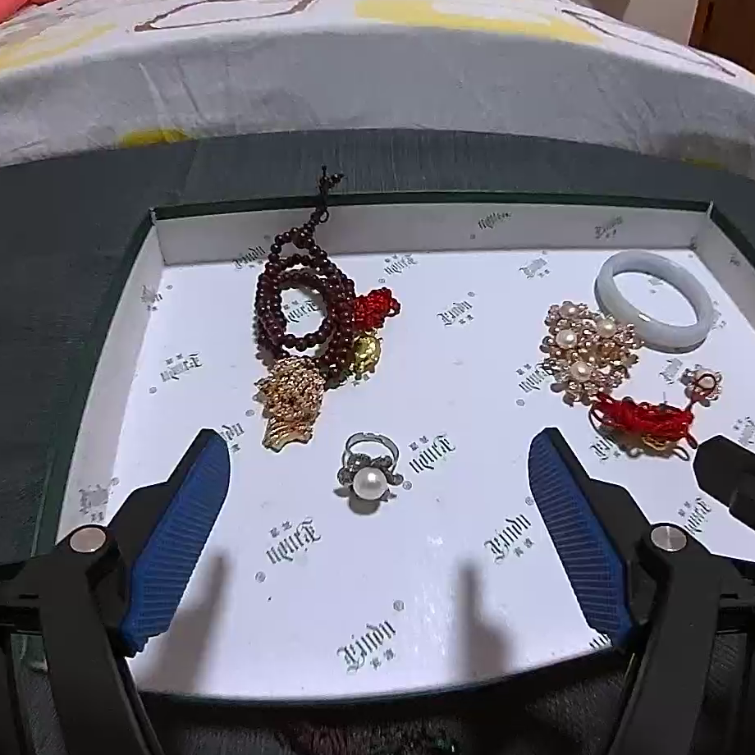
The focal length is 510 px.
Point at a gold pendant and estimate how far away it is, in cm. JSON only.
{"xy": [291, 400], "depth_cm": 18.0}
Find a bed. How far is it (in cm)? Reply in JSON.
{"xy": [298, 49], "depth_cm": 40.2}
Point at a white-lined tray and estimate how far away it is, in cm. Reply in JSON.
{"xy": [446, 600], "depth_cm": 13.8}
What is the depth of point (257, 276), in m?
0.244
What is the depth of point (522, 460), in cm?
17.5
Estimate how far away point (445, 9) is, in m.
0.489
